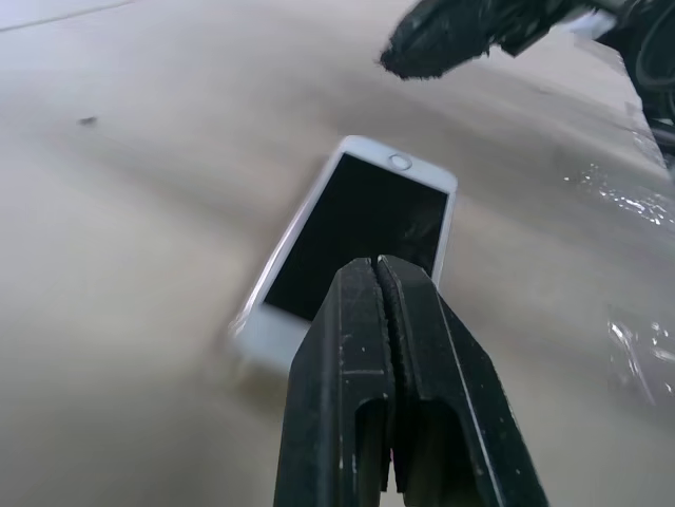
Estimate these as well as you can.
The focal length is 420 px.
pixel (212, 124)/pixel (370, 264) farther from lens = pixel (212, 124)
